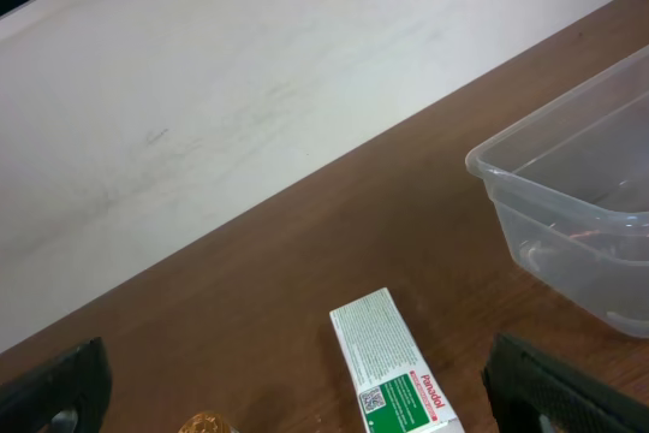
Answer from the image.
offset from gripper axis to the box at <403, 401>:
6 centimeters to the right, then 13 centimeters down
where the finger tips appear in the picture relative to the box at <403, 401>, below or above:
above
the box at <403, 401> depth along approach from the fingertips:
9 centimeters
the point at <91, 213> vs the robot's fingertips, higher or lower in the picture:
higher
